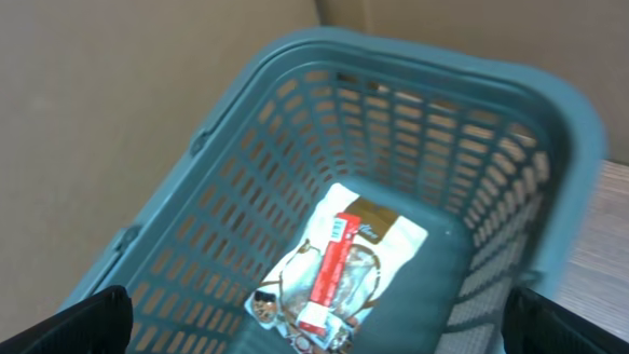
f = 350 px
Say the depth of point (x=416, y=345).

Estimated at 0.419 meters.

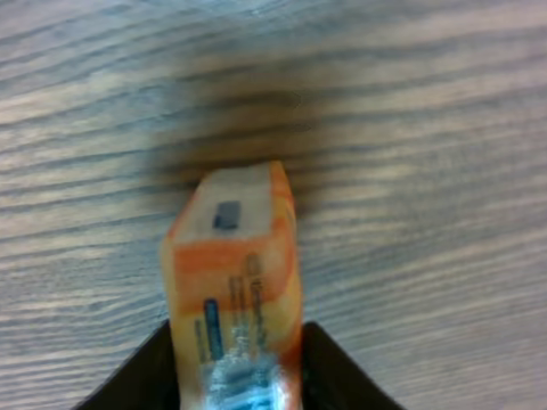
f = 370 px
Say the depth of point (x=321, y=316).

Estimated at 0.138 meters.

